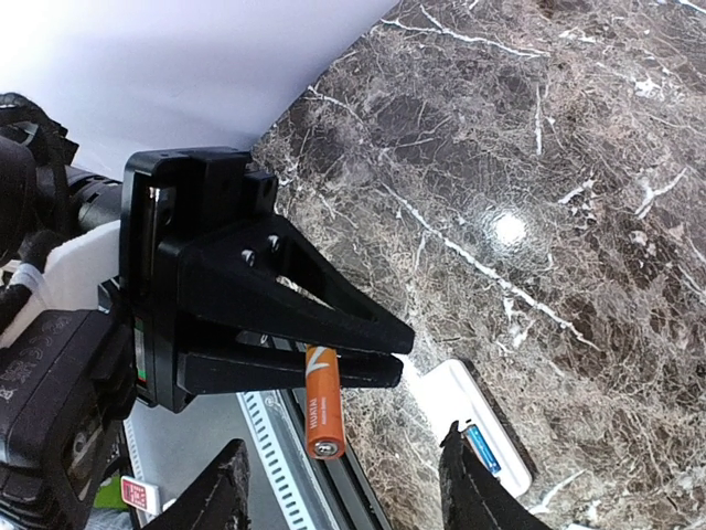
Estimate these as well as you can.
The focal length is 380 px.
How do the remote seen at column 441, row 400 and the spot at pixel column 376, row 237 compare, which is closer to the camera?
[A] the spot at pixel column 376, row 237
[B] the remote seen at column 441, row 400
[B] the remote seen at column 441, row 400
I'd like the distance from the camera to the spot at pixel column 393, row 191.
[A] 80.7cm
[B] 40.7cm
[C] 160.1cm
[B] 40.7cm
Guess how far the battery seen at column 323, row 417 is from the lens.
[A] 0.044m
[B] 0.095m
[B] 0.095m
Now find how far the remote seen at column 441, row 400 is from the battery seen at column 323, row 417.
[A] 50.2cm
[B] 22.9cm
[B] 22.9cm
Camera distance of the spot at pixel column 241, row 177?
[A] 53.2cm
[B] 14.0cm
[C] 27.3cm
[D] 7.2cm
[B] 14.0cm
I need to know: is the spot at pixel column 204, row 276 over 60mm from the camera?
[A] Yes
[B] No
[A] Yes
